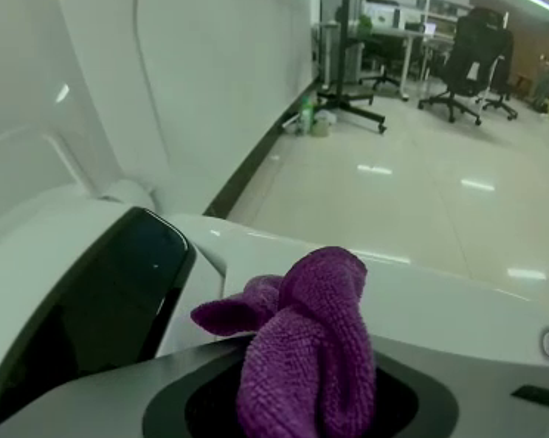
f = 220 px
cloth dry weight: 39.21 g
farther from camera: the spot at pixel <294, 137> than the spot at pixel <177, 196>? Yes
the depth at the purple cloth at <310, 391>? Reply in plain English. Depth: 5.6 cm.
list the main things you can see cloth, office chairs, desk, white wall, tiled floor
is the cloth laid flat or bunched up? bunched up
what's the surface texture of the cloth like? It has a fuzzy, looped towel-like texture.
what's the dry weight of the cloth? 39.21 g
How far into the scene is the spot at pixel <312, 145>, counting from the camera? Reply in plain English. I'd say 128.3 cm.
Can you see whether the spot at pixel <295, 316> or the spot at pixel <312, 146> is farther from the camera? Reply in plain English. The spot at pixel <312, 146> sits farther back.
